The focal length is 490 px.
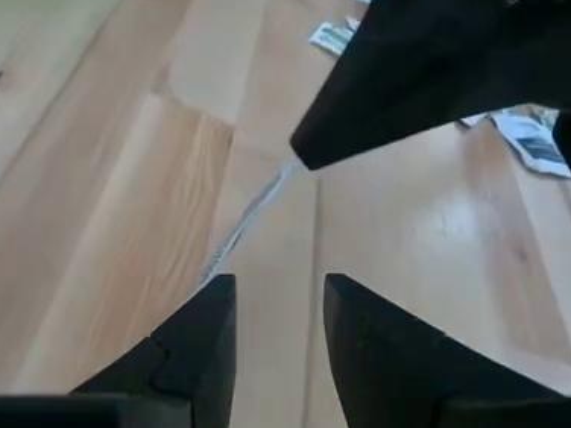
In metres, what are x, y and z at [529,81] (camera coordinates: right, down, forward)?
(0.057, -0.031, 0.121)

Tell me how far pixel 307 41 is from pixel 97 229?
0.208 m

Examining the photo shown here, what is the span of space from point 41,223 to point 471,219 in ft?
0.702

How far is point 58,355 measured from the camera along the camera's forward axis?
14.0cm

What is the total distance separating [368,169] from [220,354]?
7.88 inches

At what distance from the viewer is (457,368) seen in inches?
2.65

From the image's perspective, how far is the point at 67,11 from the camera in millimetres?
241

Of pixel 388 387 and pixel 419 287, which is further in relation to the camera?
pixel 419 287

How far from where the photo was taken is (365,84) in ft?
0.401

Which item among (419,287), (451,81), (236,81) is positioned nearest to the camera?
(451,81)

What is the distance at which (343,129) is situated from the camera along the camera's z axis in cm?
12.7

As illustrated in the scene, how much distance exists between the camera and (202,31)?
0.919 ft

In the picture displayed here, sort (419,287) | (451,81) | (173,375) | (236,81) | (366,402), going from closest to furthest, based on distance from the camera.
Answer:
(173,375) < (366,402) < (451,81) < (419,287) < (236,81)

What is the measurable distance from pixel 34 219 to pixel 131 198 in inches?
1.46

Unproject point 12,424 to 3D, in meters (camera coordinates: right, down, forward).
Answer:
(-0.019, 0.015, 0.033)

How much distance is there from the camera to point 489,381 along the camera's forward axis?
0.064 m

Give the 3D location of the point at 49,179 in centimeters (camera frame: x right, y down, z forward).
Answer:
(-8.8, -1.3, 17.6)

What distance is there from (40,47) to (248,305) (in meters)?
0.153

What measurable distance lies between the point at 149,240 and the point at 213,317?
10.5 centimetres

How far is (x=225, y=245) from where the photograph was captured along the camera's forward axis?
192 mm

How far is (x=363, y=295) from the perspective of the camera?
96 millimetres

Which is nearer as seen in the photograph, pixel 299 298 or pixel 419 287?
pixel 299 298

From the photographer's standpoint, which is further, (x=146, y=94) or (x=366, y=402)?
(x=146, y=94)
